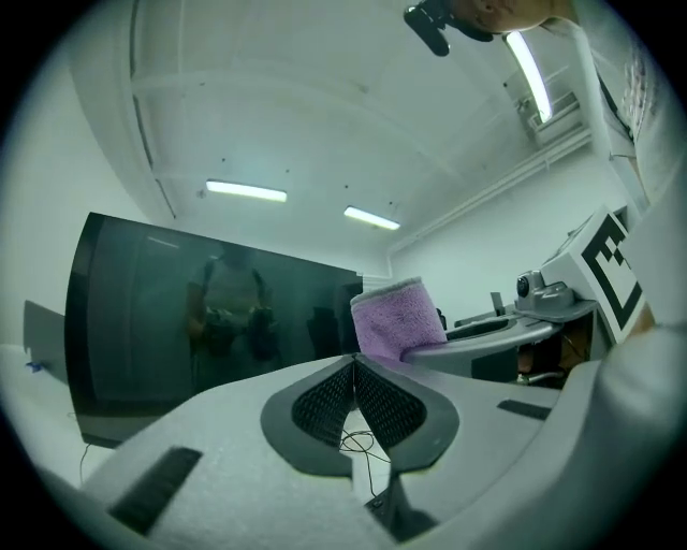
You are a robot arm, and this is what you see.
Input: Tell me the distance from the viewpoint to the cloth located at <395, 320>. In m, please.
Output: 0.116
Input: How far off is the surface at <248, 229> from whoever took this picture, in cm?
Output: 299.5
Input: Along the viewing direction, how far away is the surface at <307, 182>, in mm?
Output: 2597
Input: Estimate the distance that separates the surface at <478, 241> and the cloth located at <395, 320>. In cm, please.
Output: 341.6
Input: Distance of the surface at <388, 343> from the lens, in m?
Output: 0.116
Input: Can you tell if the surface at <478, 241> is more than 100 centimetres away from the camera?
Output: Yep.
